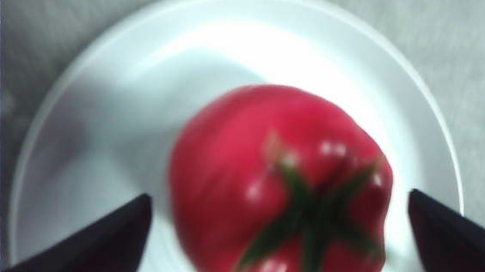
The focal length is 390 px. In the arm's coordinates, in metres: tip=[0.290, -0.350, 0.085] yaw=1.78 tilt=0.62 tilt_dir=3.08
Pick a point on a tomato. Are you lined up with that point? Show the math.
Tomato: pixel (280, 197)
Spot straight below the gripper: (284, 202)
Error right in the picture ≈ -0.004 m
Error up in the picture ≈ 0.002 m
Picture right, in the arm's axes = (cos(yaw), sin(yaw)) = (cos(1.78), sin(1.78)) = (-0.208, 0.978)
Picture up, in the arm's axes = (-sin(yaw), cos(yaw)) = (-0.978, -0.208)
Move = error right × picture right + error up × picture up = -0.004 × (-0.208, 0.978) + 0.002 × (-0.978, -0.208) = (-0.001, -0.004) m
Target = tip + move = (0.290, -0.350) + (-0.001, -0.004) = (0.289, -0.354) m
Length of the move = √((-0.001)² + (-0.004)²) = 0.004 m
Lined up (within 0.02 m)? 0.004 < 0.02, so yes
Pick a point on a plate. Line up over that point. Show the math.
Plate: pixel (113, 117)
Spot straight below the gripper: (284, 202)
Error right in the picture ≈ -0.064 m
Error up in the picture ≈ 0.035 m
Picture right, in the arm's axes = (cos(yaw), sin(yaw)) = (cos(1.78), sin(1.78)) = (-0.208, 0.978)
Picture up, in the arm's axes = (-sin(yaw), cos(yaw)) = (-0.978, -0.208)
Move = error right × picture right + error up × picture up = -0.064 × (-0.208, 0.978) + 0.035 × (-0.978, -0.208) = (-0.021, -0.070) m
Target = tip + move = (0.290, -0.350) + (-0.021, -0.070) = (0.269, -0.420) m
Length of the move = √((-0.021)² + (-0.070)²) = 0.073 m
Lined up before moving (within 0.02 m)? 0.073 ≥ 0.02, so no
